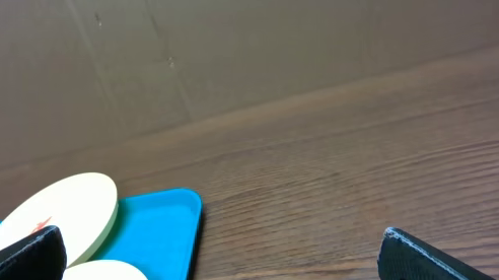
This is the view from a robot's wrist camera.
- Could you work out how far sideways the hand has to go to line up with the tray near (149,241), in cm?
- The left/right displacement of the tray near (149,241) relative to the tool tip is 8.3 cm to the left.
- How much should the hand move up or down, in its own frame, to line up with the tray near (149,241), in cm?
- For the arm to point straight at the tray near (149,241), its up/down shift in the gripper's own frame is 21.0 cm down.
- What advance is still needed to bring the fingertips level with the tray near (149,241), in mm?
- In the pointing direction, the distance still to close between the jaws and the tray near (149,241) is 216 mm.
